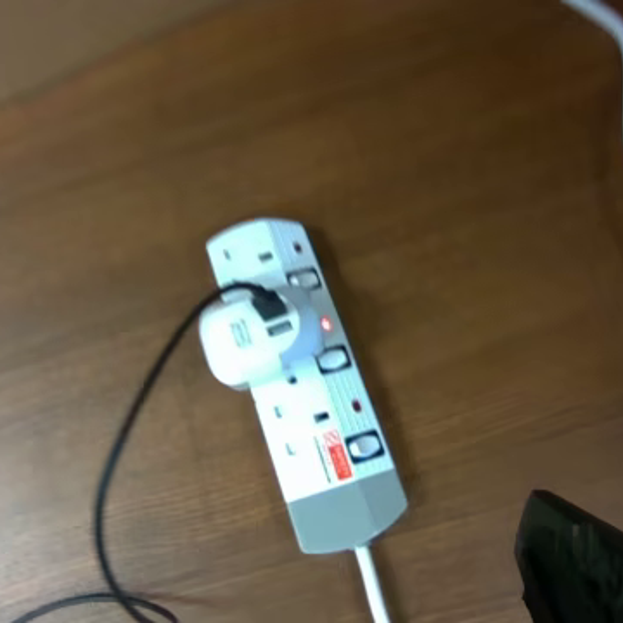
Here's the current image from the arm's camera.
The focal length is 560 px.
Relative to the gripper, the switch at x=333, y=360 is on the right.
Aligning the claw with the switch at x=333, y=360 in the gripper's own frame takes 4.9 centimetres right and 9.6 centimetres down.
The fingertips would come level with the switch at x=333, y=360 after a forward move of 22.2 centimetres.
